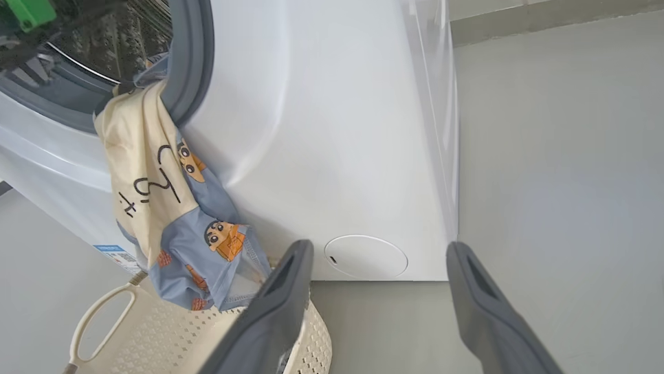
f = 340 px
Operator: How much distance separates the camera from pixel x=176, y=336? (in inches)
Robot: About 20.0 inches from the camera.
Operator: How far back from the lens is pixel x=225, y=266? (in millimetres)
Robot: Its depth is about 365 millimetres.
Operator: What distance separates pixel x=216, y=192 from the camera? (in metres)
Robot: The camera is 0.363 metres from pixel x=216, y=192.
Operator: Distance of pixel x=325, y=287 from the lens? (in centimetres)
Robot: Roughly 50.5 centimetres from the viewpoint.
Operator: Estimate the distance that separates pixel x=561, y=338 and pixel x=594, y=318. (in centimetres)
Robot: roughly 4.5 centimetres
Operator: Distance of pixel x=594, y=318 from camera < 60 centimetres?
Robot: yes
